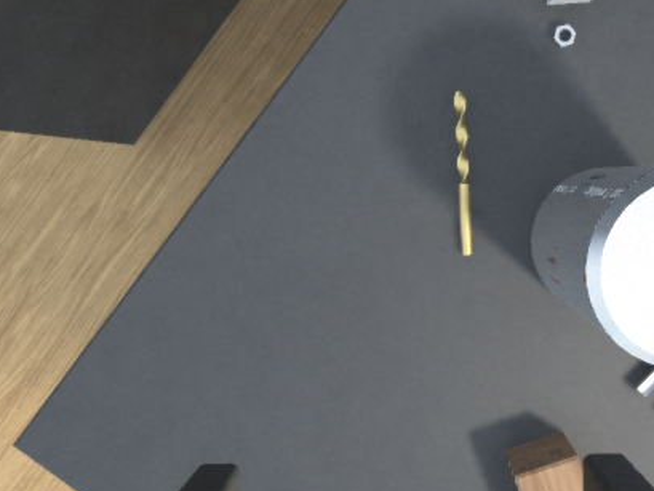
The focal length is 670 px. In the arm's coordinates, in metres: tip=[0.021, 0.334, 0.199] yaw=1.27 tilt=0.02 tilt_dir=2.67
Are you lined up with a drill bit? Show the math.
Drill bit: at (462, 175)
Where the gripper would land: (404, 283)
Gap right in the image ≈ 0.031 m
Gap up in the image ≈ 0.055 m
Image right, in the arm's axes = (cos(yaw), sin(yaw)) = (cos(1.27), sin(1.27)) = (0.296, 0.955)
Image up, in the arm's axes = (-sin(yaw), cos(yaw)) = (-0.955, 0.296)
Move = gap right × image right + gap up × image up = 0.031 × (0.296, 0.955) + 0.055 × (-0.955, 0.296) = (-0.043, 0.046) m
Goal = tip + move = (0.021, 0.334) + (-0.043, 0.046) = (-0.022, 0.380) m
Distance to move = √((-0.043)² + 0.046²) = 0.063 m
Lined up (within 0.02 m)? 0.063 ≥ 0.02, so no
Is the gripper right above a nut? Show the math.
Nut: at (570, 32)
Where the gripper would land: (404, 283)
Gap right in the image ≈ 0.085 m
Gap up in the image ≈ 0.123 m
Image right, in the arm's axes = (cos(yaw), sin(yaw)) = (cos(1.27), sin(1.27)) = (0.296, 0.955)
Image up, in the arm's axes = (-sin(yaw), cos(yaw)) = (-0.955, 0.296)
Move = gap right × image right + gap up × image up = 0.085 × (0.296, 0.955) + 0.123 × (-0.955, 0.296) = (-0.092, 0.118) m
Goal = tip + move = (0.021, 0.334) + (-0.092, 0.118) = (-0.071, 0.452) m
Distance to move = √((-0.092)² + 0.118²) = 0.150 m
Lined up (within 0.02 m)? 0.150 ≥ 0.02, so no
